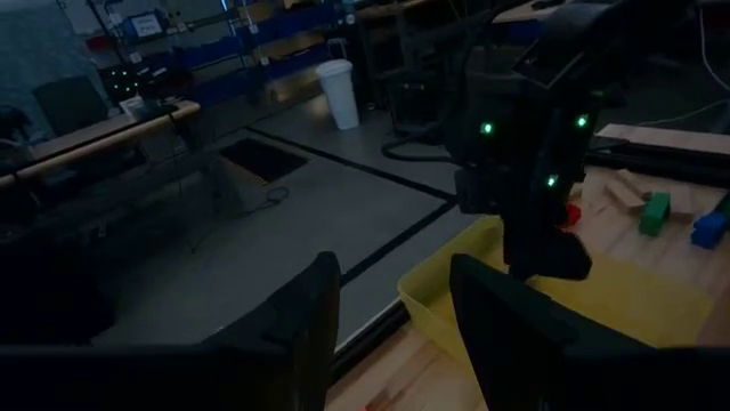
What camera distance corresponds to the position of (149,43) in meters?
4.05

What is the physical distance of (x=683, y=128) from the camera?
7.476 ft

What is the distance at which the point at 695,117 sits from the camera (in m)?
2.36

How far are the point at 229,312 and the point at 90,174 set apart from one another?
4.739ft

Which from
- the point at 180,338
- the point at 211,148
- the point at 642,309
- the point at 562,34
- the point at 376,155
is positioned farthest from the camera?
the point at 376,155

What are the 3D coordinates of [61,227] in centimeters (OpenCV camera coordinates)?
(-185.1, 11.7, 220.4)

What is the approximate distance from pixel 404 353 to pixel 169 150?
273.6cm

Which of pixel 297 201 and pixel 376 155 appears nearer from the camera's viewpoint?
pixel 297 201

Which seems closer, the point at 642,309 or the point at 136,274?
the point at 642,309

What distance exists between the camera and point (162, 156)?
265.6 centimetres

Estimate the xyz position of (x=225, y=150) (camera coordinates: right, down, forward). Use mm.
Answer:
(-1582, -647, 4094)

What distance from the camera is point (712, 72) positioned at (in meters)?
2.72

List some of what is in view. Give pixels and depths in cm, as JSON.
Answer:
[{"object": "yellow tray", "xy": [639, 303], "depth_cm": 39.5}]

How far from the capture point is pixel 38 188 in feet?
6.89

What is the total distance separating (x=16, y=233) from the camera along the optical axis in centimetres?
196.5

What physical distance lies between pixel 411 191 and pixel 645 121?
1666mm

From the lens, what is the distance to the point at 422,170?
2705 millimetres

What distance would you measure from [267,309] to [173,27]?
5.00 meters
